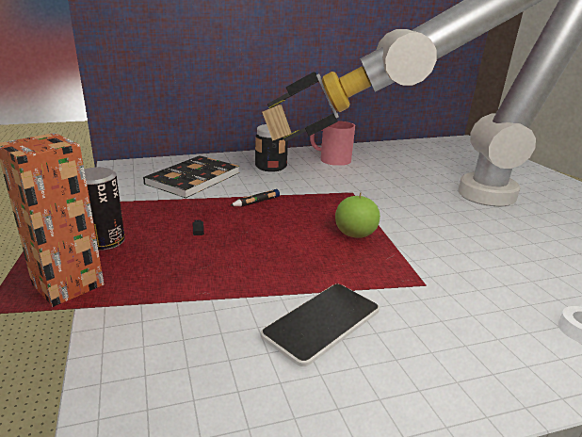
Distance (the mug at 336,143, the book at 191,176): 363 mm.
the phone at 319,324 distance to camera: 558 mm.
the can at 105,207 distance to camera: 669 mm.
the point at 322,326 depth: 555 mm.
camera range to the point at 340,145: 1095 mm.
depth reading for the book at 191,176: 963 mm.
